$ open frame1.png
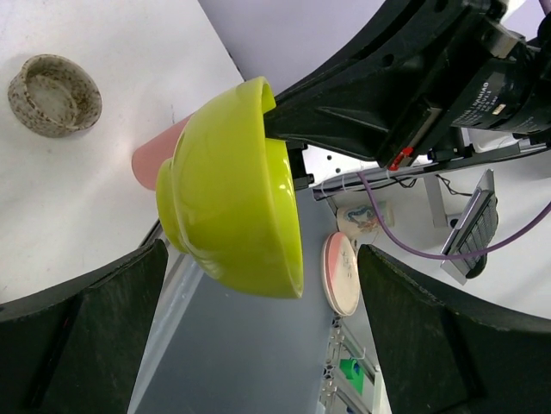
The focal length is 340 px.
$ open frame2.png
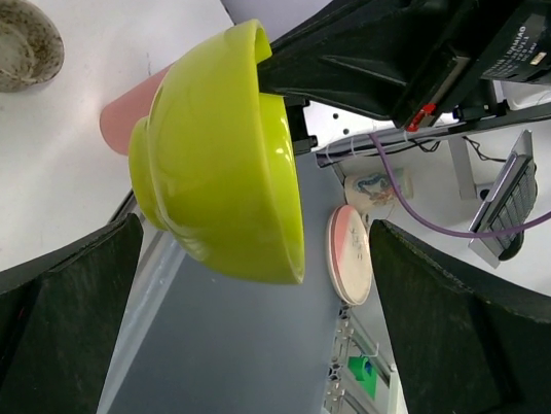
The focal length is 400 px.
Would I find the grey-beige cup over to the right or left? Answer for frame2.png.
left
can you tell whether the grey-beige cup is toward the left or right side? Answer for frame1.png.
left
